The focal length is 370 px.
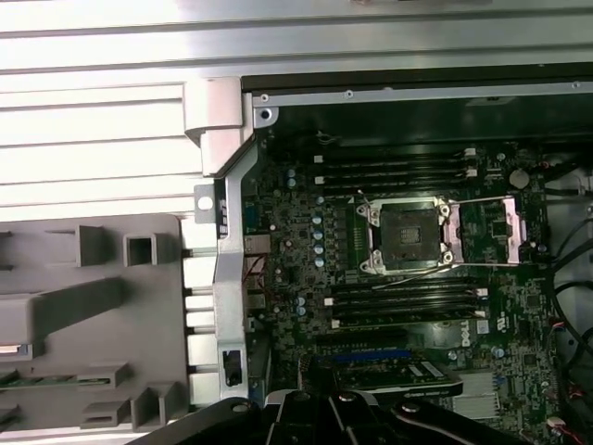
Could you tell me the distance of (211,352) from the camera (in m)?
0.375

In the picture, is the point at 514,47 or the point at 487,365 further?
the point at 514,47

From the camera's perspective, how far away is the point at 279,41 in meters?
0.384

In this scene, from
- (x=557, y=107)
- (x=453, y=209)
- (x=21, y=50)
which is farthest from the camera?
(x=21, y=50)

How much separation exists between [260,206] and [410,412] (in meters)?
0.280

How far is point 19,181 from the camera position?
1.239 feet

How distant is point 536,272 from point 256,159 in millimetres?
313

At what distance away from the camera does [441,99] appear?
219 millimetres

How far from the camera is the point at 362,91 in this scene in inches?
8.46

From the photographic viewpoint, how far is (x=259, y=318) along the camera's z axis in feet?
1.170

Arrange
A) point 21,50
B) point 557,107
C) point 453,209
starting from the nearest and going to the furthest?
point 557,107
point 453,209
point 21,50

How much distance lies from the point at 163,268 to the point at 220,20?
266 mm

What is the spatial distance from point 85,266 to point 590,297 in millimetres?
522

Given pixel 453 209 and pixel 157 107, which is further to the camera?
pixel 157 107

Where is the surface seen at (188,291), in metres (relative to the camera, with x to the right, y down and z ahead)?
(-0.110, 0.066, 0.379)

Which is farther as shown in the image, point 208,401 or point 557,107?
point 208,401

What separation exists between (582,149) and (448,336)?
0.796 ft

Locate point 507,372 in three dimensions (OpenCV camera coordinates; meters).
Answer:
(0.211, 0.144, 0.362)

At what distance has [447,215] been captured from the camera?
35.9 centimetres

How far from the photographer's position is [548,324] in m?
0.364

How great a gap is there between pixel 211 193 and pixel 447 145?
0.253 meters

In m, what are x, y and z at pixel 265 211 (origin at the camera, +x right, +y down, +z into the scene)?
(-0.029, -0.015, 0.361)

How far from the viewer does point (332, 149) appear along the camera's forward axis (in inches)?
14.17
